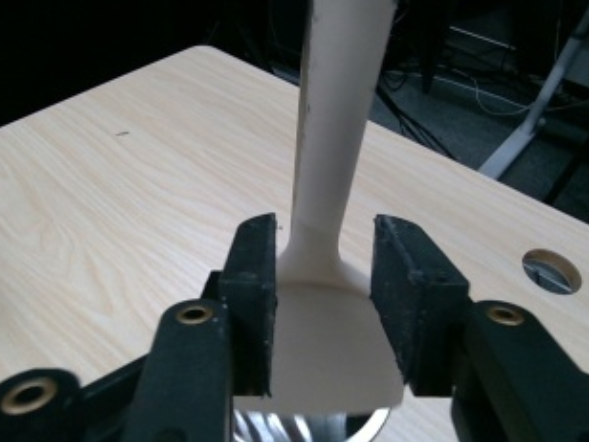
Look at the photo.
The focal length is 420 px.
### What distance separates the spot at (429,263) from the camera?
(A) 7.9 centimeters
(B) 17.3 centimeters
A

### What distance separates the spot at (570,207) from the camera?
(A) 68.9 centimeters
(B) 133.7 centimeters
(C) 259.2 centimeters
B

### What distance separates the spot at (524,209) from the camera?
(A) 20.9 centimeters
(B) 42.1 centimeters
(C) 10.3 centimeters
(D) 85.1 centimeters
B

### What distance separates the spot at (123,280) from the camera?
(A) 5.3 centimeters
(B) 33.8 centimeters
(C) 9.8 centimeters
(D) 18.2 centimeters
B

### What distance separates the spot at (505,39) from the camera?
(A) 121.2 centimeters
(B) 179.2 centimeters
B

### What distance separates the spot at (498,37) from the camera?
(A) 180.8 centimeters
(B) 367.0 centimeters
A

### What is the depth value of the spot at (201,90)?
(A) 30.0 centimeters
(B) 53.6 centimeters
B

